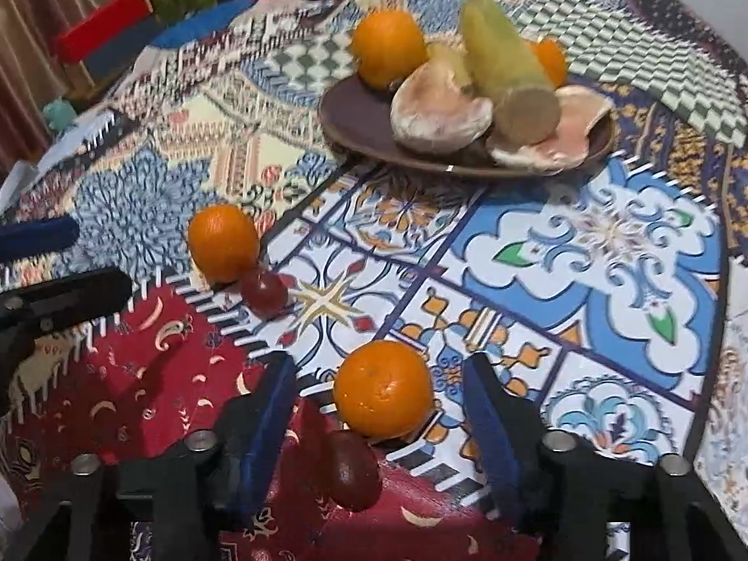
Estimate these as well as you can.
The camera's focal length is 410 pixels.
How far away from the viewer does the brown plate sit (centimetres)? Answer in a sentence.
Its depth is about 25.2 centimetres.
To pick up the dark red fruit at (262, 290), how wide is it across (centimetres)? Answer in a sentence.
I'd put it at 2.3 centimetres.
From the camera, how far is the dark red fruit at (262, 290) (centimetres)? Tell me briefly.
Approximately 16.7 centimetres.
